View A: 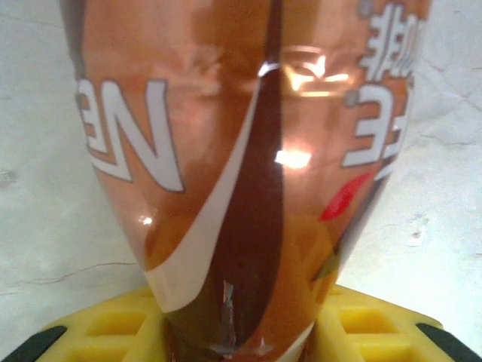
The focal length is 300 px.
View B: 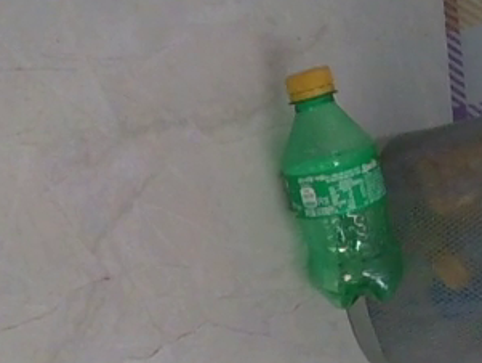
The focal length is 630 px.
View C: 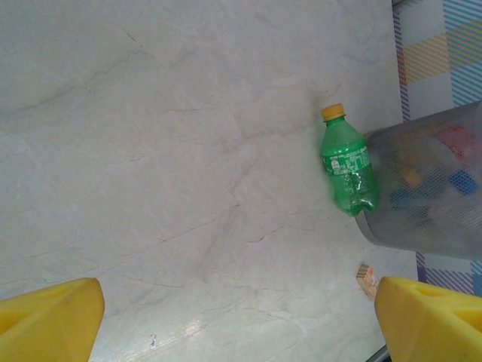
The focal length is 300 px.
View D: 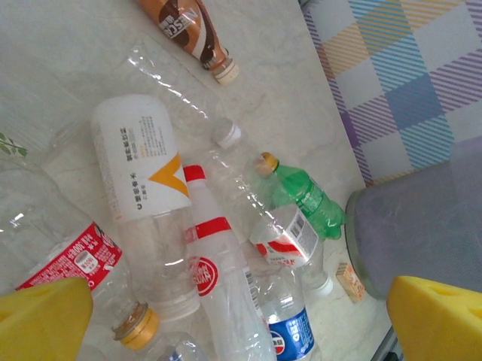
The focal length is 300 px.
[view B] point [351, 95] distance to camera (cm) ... 55
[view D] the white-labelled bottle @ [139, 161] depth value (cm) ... 23
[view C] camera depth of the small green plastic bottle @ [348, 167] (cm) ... 40
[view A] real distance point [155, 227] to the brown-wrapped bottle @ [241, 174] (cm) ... 2
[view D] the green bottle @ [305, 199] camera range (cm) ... 37
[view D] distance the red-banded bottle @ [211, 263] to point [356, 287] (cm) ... 31
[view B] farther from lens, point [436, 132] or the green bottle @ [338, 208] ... point [436, 132]
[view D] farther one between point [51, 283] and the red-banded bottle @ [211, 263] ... red-banded bottle @ [211, 263]
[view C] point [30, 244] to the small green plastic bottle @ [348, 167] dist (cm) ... 36
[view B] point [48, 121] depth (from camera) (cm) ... 31
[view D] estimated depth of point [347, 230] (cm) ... 52
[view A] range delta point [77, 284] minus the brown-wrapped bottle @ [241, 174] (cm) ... 4
